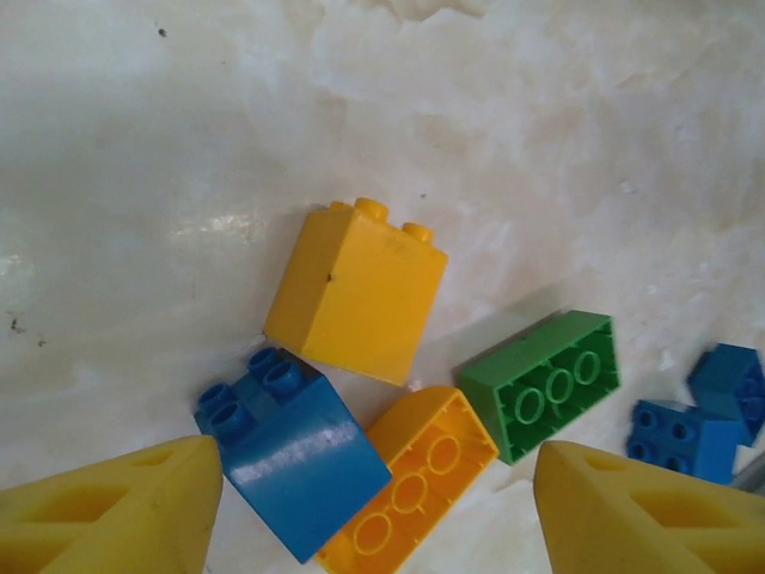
Is the blue brick at pixel (299, 460) narrower than a width of 7 centimeters?
A: Yes
B: No
Answer:
A
Is the orange brick at pixel (418, 477) on the right-hand or left-hand side of the blue brick at pixel (299, 460) in this picture?
A: left
B: right
Answer:
B
